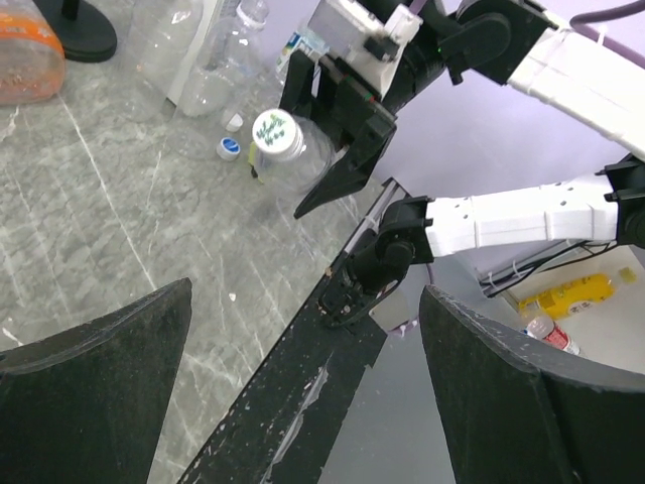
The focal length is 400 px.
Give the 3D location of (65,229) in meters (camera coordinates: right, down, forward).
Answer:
(-0.248, -0.015, 0.379)

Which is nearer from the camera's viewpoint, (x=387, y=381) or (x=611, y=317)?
(x=387, y=381)

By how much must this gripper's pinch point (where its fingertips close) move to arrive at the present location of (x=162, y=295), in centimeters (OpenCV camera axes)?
(-4.4, -0.1, -2.5)

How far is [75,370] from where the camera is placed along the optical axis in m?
0.079

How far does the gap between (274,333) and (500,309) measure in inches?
21.73

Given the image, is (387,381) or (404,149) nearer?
(387,381)

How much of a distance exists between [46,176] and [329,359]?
1.199 feet

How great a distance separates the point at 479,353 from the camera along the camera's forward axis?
9.2 centimetres

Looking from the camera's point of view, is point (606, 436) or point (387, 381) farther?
point (387, 381)

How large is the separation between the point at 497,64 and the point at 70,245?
1.390 feet

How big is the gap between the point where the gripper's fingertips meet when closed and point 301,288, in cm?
37.5

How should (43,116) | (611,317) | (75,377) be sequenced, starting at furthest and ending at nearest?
(611,317)
(43,116)
(75,377)

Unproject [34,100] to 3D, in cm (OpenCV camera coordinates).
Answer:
(-30.8, -15.5, 42.0)

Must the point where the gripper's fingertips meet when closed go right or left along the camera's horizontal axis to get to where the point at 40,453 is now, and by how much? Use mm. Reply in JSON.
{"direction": "left", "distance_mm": 45}

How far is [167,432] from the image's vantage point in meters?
0.346

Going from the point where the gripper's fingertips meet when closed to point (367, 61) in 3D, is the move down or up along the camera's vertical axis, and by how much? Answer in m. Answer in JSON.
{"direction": "up", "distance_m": 0.154}

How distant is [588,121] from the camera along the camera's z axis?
0.354m

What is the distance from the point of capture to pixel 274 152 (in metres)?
0.257

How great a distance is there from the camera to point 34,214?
369mm

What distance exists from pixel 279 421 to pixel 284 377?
47mm

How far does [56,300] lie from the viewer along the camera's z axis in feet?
1.131

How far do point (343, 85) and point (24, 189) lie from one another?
0.317 meters

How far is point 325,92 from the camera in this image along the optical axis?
347mm

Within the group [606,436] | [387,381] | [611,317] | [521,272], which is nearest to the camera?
[606,436]

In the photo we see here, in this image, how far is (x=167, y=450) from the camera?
33.9cm

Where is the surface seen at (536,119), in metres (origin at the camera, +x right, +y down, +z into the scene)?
(0.356, -0.206, 0.645)

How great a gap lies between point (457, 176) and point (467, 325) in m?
0.711
